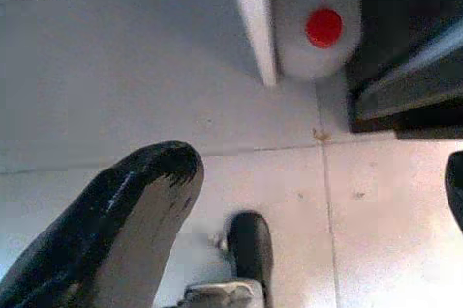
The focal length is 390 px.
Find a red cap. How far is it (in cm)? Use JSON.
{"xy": [324, 23], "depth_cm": 45.1}
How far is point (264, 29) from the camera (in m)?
0.363
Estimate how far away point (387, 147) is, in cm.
66.9
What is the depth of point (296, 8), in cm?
46.0
